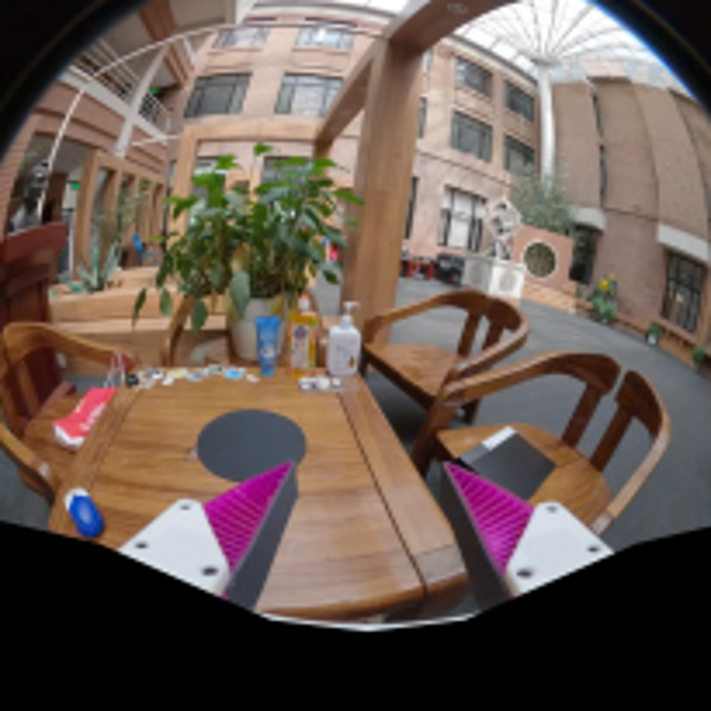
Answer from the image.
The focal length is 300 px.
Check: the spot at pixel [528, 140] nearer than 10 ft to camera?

No.

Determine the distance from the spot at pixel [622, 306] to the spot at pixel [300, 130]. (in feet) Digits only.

26.4

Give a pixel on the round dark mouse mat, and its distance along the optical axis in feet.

[251, 442], 1.7 ft

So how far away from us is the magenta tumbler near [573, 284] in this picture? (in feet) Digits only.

Not in frame.

